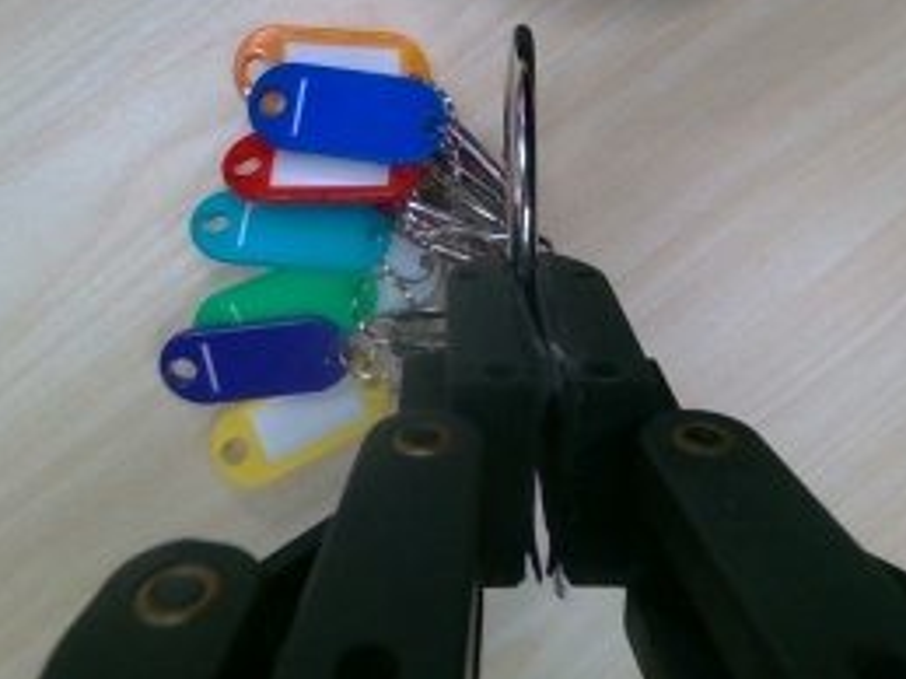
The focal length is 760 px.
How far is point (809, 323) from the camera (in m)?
0.230
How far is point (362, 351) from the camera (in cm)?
19.0
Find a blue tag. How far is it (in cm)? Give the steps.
Pixel: (327, 110)
Edge pixels: (249, 101), (447, 126)
Size in pixels = √((447 - 249)² + (126 - 101)²) = 200 px
Actual size ≈ 4.3 cm
Distance = focal length × actual size / size in pixels = 760 × 4.3 / 200 = 16.3 cm
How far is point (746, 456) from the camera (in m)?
0.069
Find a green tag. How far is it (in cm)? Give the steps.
Pixel: (292, 295)
Edge pixels: (208, 298), (376, 302)
Size in pixels = √((376 - 208)² + (302 - 298)²) = 168 px
Actual size ≈ 4.1 cm
Distance = focal length × actual size / size in pixels = 760 × 4.1 / 168 = 18.5 cm
